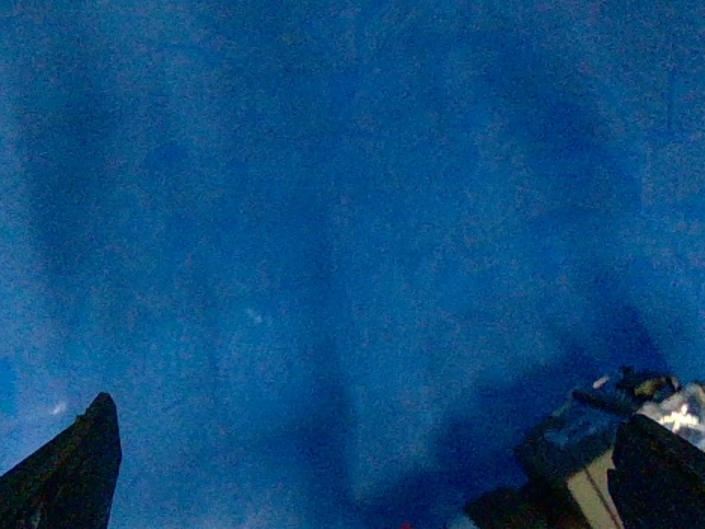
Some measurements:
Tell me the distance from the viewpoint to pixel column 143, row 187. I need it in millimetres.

204 mm

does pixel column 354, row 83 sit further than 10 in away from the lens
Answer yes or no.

No

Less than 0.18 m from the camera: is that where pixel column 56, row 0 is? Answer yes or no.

No

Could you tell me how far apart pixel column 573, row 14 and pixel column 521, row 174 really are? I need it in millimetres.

68 mm

